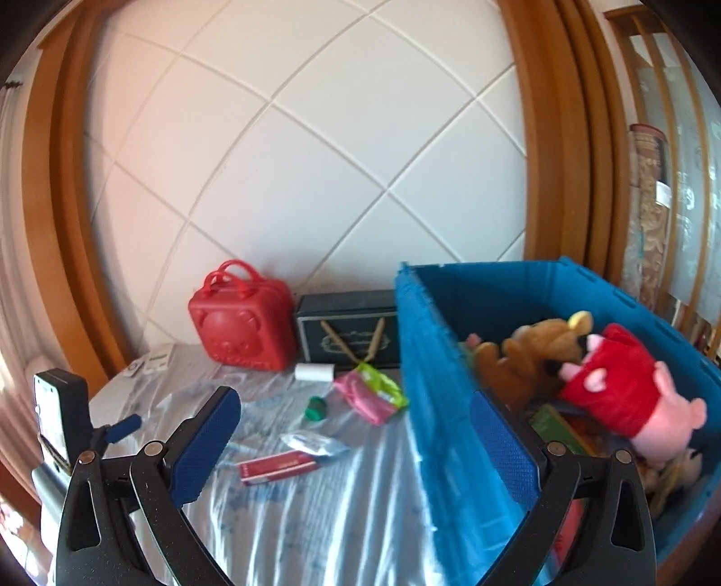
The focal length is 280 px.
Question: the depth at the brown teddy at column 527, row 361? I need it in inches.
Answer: About 11.7 inches

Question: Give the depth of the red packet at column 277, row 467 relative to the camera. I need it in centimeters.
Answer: About 43.3 centimeters

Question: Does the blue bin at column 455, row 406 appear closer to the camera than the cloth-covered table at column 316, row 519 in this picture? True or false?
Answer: True

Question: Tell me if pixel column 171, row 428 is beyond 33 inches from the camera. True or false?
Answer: False

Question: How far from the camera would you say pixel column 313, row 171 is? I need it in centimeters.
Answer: About 68.1 centimeters

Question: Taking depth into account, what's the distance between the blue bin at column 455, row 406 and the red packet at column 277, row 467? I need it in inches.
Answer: About 14.5 inches

